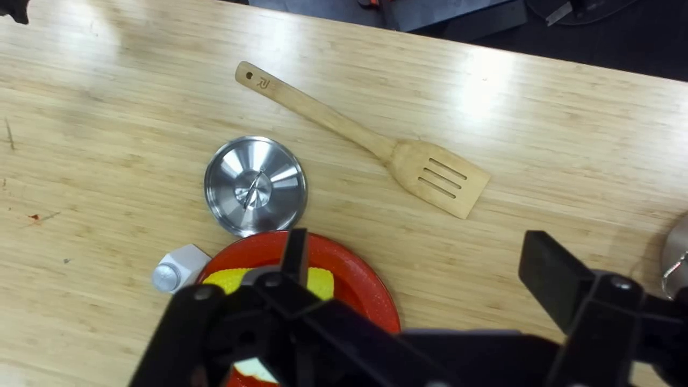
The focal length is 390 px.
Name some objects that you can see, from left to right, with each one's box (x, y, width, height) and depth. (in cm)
white salt shaker: [152, 245, 59, 48], 42.6 cm
silver metal lid: [152, 263, 29, 29], 42.3 cm
red plate: [197, 231, 203, 156], 44.5 cm
silver metal lid: [204, 136, 103, 101], 44.8 cm
wooden slotted spatula: [235, 62, 255, 157], 42.9 cm

